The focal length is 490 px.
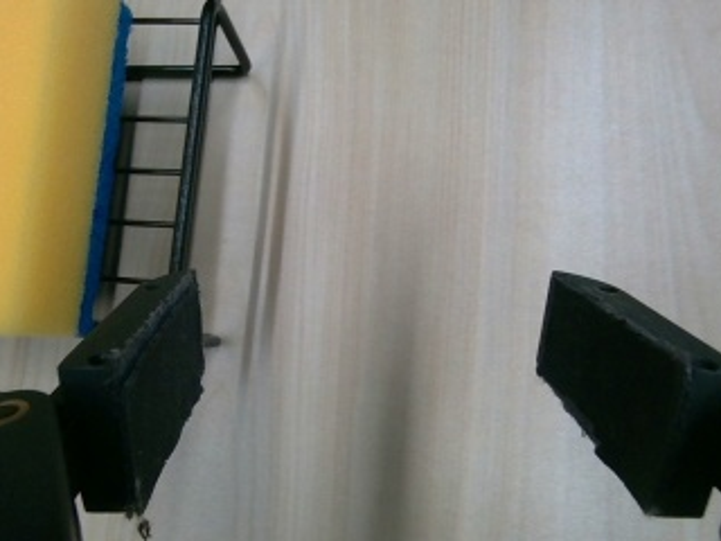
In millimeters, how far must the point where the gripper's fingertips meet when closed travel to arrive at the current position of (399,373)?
65

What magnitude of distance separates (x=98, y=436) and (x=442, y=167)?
0.479ft

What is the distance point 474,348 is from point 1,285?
0.143 meters

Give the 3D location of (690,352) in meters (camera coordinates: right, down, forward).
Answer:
(0.045, 0.011, 0.069)

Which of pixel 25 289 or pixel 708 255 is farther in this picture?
pixel 708 255

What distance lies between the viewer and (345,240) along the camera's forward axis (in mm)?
179

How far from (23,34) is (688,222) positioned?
0.212 metres

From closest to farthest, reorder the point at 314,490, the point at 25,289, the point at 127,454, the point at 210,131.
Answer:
the point at 127,454 < the point at 25,289 < the point at 314,490 < the point at 210,131

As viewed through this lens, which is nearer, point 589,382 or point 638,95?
point 589,382

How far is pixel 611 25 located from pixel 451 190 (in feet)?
0.276

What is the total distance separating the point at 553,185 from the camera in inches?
6.95

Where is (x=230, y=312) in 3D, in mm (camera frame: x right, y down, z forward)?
(-48, 15, 178)

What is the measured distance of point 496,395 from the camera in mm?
168

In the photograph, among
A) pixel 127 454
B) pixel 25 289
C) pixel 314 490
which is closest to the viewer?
pixel 127 454

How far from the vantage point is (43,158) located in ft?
0.407

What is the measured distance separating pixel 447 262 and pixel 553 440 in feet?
0.224

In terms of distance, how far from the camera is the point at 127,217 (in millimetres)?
186

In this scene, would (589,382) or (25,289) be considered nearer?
(589,382)

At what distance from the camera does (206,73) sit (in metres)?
0.144

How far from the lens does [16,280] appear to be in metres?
0.120

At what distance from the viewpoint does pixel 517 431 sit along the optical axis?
0.166 meters

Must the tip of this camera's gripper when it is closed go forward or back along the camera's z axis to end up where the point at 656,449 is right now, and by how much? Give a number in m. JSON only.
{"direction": "back", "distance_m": 0.042}

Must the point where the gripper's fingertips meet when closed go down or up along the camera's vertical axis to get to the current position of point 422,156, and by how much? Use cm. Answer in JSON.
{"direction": "up", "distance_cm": 4.9}

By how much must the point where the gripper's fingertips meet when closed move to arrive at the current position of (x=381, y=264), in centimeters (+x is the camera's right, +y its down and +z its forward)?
(0.5, -1.0, 6.3)

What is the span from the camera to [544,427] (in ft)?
0.545

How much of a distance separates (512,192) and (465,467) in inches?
3.79

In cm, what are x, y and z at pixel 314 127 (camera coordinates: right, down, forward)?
(-1.8, -5.4, 18.6)
